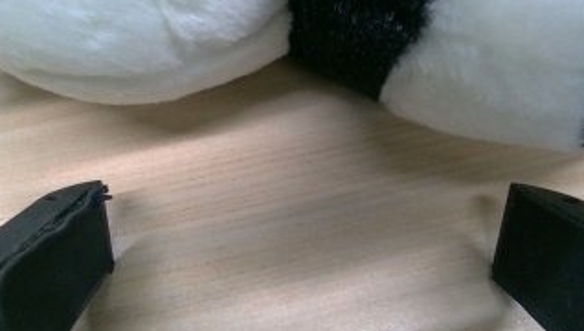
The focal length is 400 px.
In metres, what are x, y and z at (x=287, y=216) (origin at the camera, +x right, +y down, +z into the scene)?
(-0.001, 0.013, 0.104)

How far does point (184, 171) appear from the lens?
0.108 m

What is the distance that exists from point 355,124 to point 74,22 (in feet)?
0.258

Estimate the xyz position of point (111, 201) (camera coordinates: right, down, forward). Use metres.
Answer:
(-0.049, 0.010, 0.103)

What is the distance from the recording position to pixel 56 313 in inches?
2.52

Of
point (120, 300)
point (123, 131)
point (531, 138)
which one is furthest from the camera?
point (123, 131)

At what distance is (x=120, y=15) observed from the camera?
2.42 inches

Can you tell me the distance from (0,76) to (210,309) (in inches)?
3.87

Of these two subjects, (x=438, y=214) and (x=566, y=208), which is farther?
(x=438, y=214)

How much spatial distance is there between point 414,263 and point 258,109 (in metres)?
0.060

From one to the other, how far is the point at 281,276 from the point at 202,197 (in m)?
0.029

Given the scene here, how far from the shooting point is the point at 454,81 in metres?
0.067

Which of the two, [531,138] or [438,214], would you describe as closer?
[531,138]

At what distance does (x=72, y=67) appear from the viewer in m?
0.067

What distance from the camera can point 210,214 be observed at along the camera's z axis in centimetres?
10.3

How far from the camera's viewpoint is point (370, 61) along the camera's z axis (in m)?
0.075

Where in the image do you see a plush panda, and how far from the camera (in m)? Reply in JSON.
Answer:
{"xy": [180, 21], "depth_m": 0.065}

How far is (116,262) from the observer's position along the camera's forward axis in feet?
0.317
